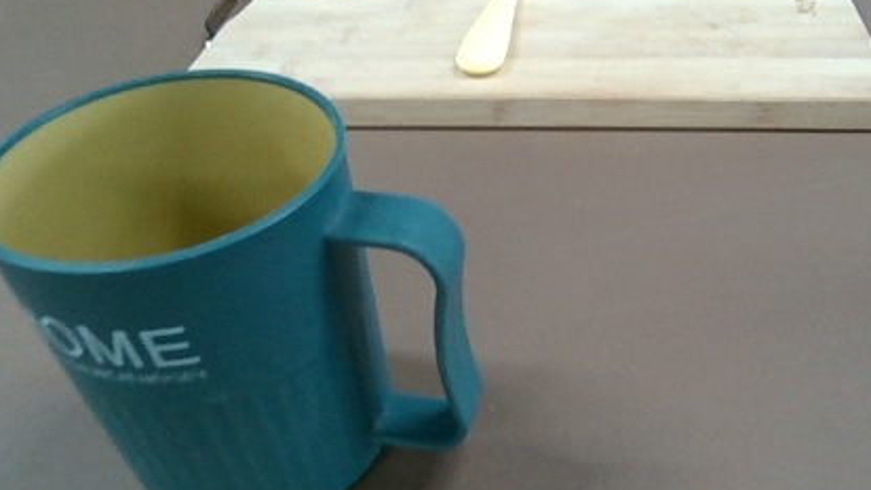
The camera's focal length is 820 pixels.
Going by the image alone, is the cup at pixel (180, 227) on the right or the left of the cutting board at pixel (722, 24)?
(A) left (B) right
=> (A)
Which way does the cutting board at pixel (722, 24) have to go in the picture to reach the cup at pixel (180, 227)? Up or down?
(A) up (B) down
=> (B)
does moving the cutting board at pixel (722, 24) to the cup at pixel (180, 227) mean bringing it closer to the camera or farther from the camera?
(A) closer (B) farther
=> (A)
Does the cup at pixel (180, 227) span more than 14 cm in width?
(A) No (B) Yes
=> (A)
